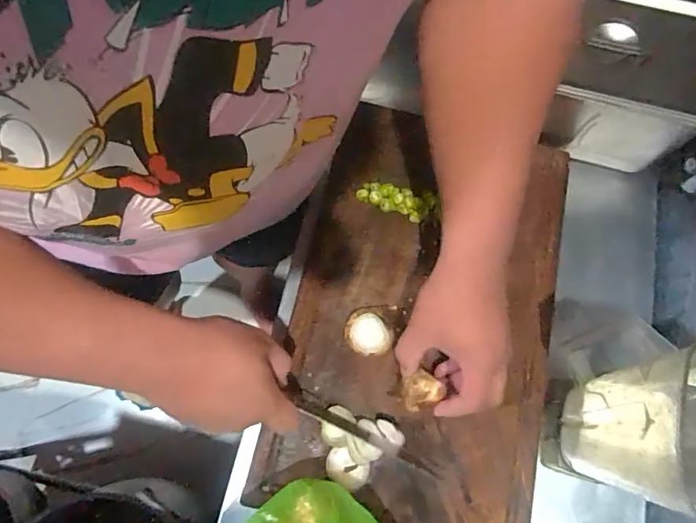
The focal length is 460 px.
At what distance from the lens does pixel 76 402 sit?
1248 millimetres

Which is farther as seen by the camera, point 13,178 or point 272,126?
point 272,126

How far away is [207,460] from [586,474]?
101.5 centimetres

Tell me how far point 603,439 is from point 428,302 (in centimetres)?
20.6

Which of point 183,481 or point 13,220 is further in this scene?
point 183,481

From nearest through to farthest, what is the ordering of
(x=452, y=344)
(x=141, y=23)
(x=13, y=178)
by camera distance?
(x=141, y=23) → (x=13, y=178) → (x=452, y=344)

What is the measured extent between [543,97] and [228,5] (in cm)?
26.5

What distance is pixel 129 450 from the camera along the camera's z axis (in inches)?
46.31

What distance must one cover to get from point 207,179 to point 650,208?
0.606 meters

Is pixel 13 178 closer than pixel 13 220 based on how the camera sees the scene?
Yes

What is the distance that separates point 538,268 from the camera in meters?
0.560

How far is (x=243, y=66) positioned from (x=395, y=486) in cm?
43.1

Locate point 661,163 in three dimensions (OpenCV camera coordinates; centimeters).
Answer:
(43.0, -13.4, 63.7)

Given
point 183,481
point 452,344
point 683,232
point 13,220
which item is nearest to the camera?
point 13,220

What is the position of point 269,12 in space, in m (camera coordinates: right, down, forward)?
(-0.036, -0.114, 0.214)

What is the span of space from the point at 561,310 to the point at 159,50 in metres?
0.563

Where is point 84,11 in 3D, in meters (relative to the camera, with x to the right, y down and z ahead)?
(-0.107, -0.102, 0.188)

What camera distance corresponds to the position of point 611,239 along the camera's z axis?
65.4 centimetres

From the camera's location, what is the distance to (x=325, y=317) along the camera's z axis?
0.530m

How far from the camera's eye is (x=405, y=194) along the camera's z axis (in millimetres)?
569

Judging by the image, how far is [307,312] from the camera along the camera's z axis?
1.746ft

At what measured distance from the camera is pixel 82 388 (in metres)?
1.253

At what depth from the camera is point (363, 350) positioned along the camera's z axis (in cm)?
49.7
